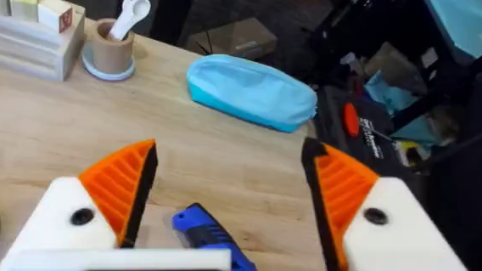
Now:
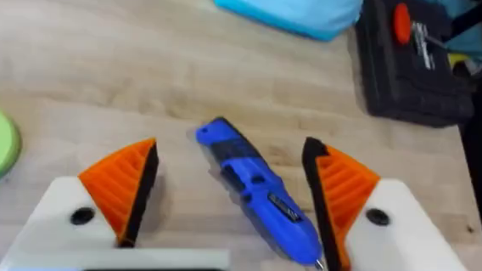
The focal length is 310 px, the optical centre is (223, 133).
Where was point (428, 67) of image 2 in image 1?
[377, 156]
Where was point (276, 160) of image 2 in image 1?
[249, 246]
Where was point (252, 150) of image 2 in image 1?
[226, 236]
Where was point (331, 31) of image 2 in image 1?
[292, 125]
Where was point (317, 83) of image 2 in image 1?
[284, 170]
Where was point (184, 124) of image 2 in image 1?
[161, 210]
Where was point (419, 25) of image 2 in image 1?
[366, 121]
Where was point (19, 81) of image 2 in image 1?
[6, 170]
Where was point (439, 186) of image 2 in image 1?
hidden
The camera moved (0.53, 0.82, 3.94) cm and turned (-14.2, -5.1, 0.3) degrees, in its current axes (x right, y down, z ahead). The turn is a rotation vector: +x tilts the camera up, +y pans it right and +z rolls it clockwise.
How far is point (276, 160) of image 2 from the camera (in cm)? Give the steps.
In image 1: (249, 246)
Lens distortion: small
With the camera's turn undone = (249, 246) rotated by (14.2, 5.1, -0.3) degrees = (275, 165)
Shift in y = 165 - 160 = 5 px, too small to triangulate
Depth ≈ 41.3 cm
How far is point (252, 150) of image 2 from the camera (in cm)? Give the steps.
In image 1: (226, 236)
Lens distortion: small
With the camera's turn undone = (226, 236) rotated by (14.2, 5.1, -0.3) degrees = (253, 156)
Shift in y = 156 - 150 = 6 px, too small to triangulate
Depth ≈ 36.4 cm
